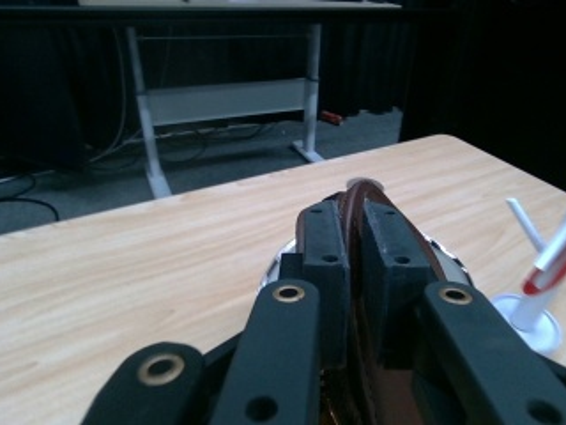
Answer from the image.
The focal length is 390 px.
Seen from the camera, of point (405, 314) and point (78, 305) the further one is point (78, 305).
Between point (78, 305) and point (39, 89), the distance is 1.313 m.
Point (165, 337) is at a depth of 0.308 m.
Point (421, 270) sits 0.077 m from the camera.
The Euclidean distance from point (405, 314) to point (269, 62) measures 1.922 m.
The camera sees point (386, 250) at a depth of 0.084 m.
Looking through the camera, point (39, 89) is about 1.359 m away.
